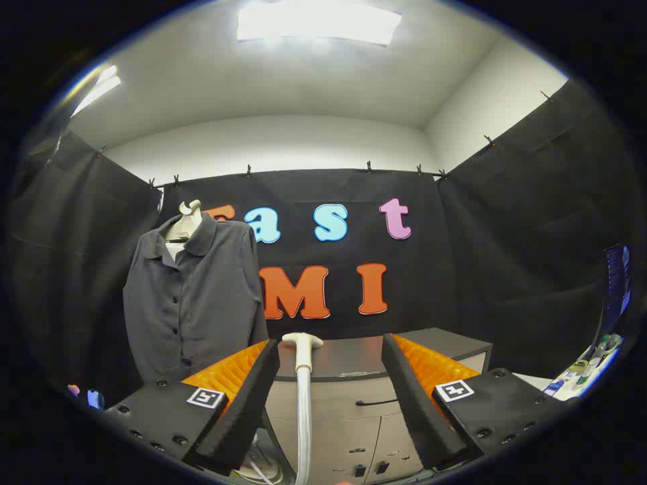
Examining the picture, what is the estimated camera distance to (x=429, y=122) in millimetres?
2387

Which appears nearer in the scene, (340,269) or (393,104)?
(340,269)

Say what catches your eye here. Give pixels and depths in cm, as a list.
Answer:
- shirt (194, 296): 50.7 cm
- counter (443, 345): 48.3 cm
- steamer (302, 357): 45.0 cm

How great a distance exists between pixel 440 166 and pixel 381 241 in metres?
1.792

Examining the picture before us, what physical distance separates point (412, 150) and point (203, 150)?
2.622 meters

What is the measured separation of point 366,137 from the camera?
2462 mm

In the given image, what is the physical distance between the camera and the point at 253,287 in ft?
1.761

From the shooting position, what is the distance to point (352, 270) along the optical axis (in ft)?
4.237

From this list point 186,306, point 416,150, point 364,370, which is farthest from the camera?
point 416,150

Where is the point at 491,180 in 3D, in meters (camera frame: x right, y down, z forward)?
(1.017, -0.446, 1.007)

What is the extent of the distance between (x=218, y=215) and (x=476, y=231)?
1.697 meters

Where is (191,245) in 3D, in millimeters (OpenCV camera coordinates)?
(-374, 6, 545)

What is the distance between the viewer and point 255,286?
54.3 centimetres

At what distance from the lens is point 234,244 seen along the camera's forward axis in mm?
586

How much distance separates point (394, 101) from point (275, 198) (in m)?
2.290

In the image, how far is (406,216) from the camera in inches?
55.88

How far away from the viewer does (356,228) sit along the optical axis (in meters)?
1.368

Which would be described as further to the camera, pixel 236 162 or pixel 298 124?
pixel 298 124
